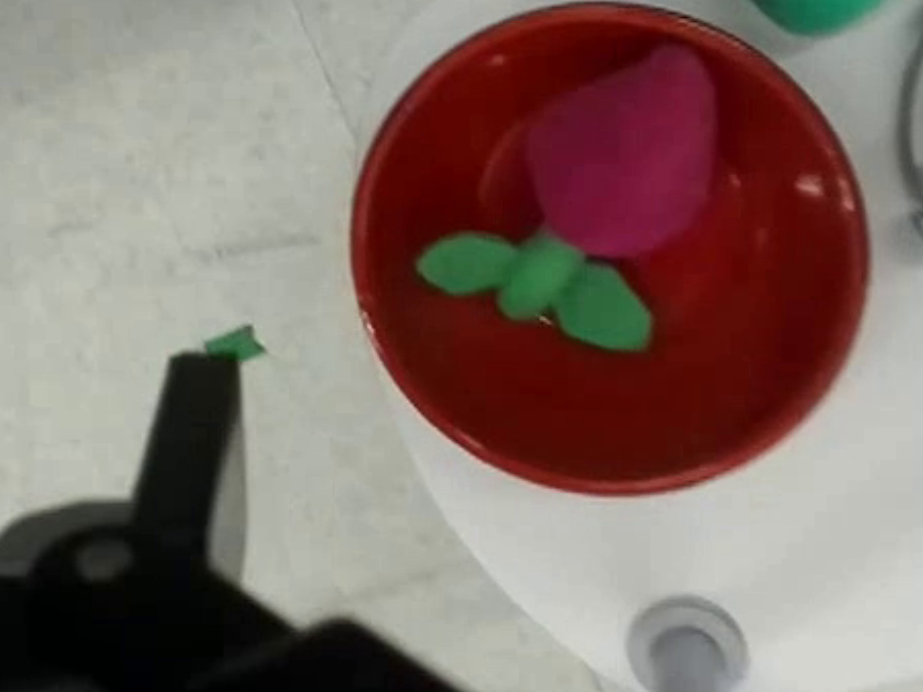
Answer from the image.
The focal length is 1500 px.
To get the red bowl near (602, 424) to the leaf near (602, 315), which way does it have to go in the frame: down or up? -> Up
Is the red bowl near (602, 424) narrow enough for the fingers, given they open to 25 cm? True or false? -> True
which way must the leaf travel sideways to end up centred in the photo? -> Left
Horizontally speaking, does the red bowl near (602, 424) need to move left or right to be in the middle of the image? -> Left
